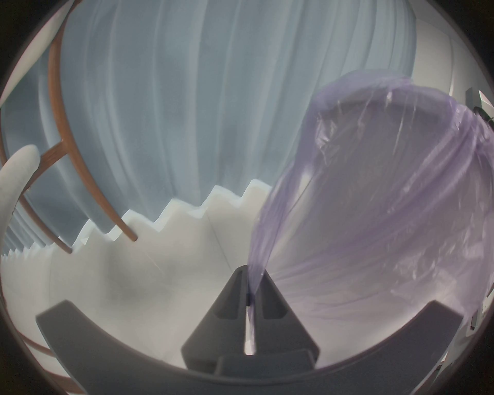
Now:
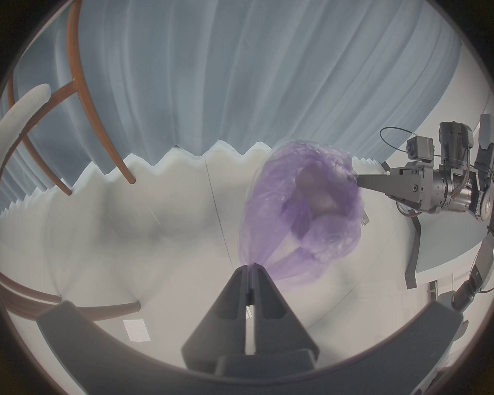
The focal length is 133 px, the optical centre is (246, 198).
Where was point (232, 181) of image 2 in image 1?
[235, 225]
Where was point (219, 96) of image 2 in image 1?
[210, 145]
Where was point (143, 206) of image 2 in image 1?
[150, 265]
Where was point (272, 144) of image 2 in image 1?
[267, 179]
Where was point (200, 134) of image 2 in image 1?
[197, 185]
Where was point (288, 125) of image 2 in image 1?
[279, 160]
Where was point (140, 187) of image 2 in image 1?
[143, 243]
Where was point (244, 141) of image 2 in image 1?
[240, 184]
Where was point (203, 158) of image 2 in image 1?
[203, 206]
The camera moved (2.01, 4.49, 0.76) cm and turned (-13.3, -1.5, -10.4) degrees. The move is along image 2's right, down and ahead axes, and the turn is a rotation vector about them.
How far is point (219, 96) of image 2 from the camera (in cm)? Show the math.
Same point in image 1: (210, 145)
Lens distortion: too large to triangulate
Depth by eye ~ 36.7 cm
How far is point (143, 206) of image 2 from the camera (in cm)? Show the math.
Same point in image 1: (150, 265)
Lens distortion: too large to triangulate
Depth by eye ~ 38.5 cm
